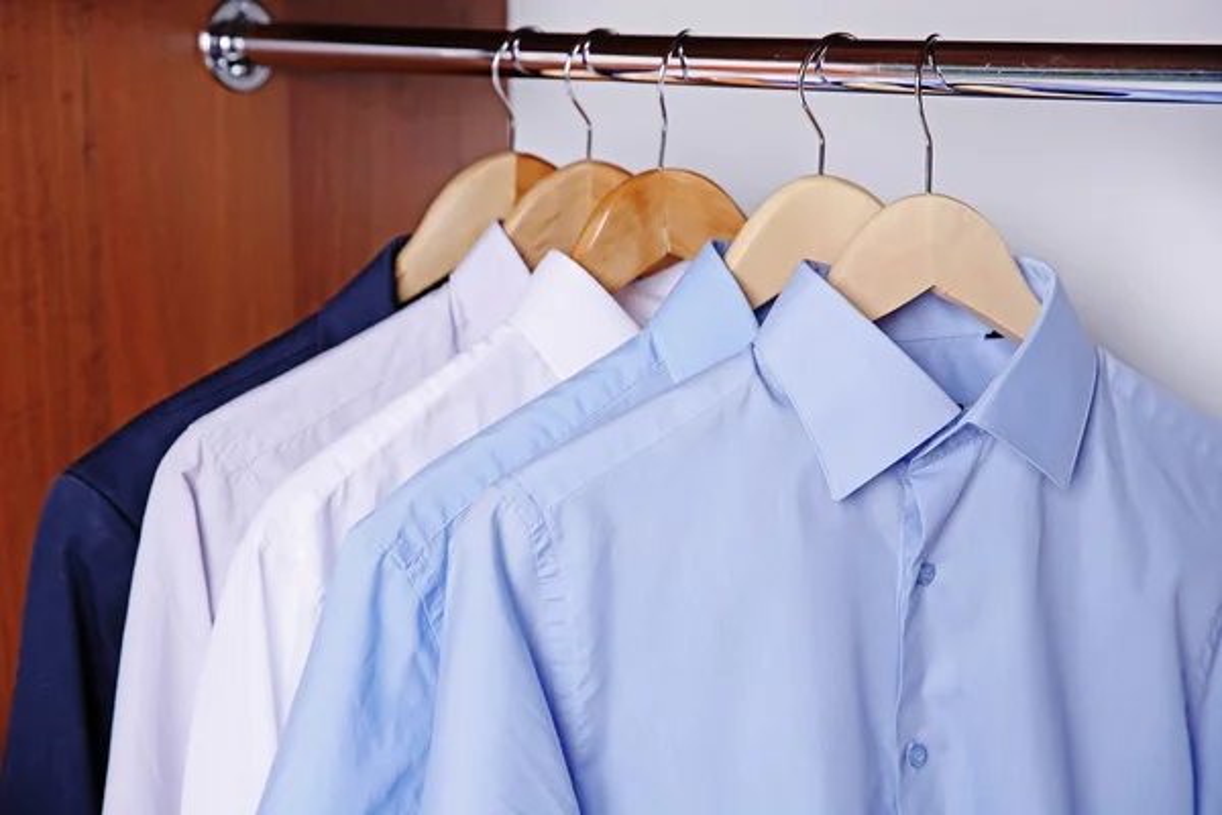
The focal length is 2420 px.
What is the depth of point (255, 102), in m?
1.622
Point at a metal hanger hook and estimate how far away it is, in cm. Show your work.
Position in the image: (921, 104)
Opposite edges: (925, 37), (927, 194)
Size in pixels = √((927 - 925)² + (194 - 37)²) = 157 px
Actual size ≈ 8.3 cm
Depth = focal length · actual size / size in pixels = 2420 · 8.3 / 157 = 127.9 cm
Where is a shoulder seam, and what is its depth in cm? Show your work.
Position in the image: (526, 463)
Opposite edges: (394, 559), (658, 365)
Size in pixels = √((658 - 394)² + (559 - 365)²) = 328 px
Actual size ≈ 16.6 cm
Depth = focal length · actual size / size in pixels = 2420 · 16.6 / 328 = 122.5 cm
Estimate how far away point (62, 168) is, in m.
1.492
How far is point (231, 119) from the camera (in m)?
1.605
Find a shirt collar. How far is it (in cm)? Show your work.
Position in the image: (907, 402)
Opposite edges: (764, 369), (1090, 398)
Size in pixels = √((1090 - 764)² + (398 - 369)²) = 327 px
Actual size ≈ 17.4 cm
Depth = focal length · actual size / size in pixels = 2420 · 17.4 / 327 = 128.8 cm
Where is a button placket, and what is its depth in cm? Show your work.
Position in the image: (909, 620)
Opposite edges: (901, 799), (909, 465)
Size in pixels = √((909 - 901)² + (799 - 465)²) = 334 px
Actual size ≈ 17.9 cm
Depth = focal length · actual size / size in pixels = 2420 · 17.9 / 334 = 129.7 cm
